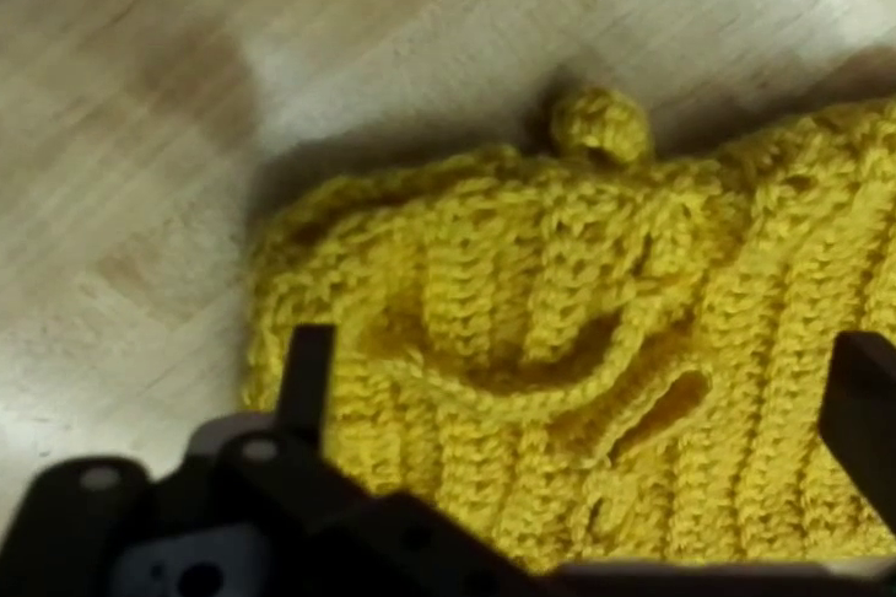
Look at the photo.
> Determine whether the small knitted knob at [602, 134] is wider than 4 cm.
no
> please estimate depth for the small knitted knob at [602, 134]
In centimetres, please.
19.7 cm
